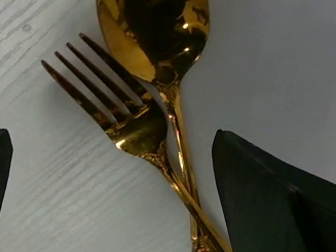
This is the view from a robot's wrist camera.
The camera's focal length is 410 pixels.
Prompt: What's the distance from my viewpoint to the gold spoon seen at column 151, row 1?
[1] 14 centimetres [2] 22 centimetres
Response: 1

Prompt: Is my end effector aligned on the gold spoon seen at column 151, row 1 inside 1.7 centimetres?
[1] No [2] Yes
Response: 1

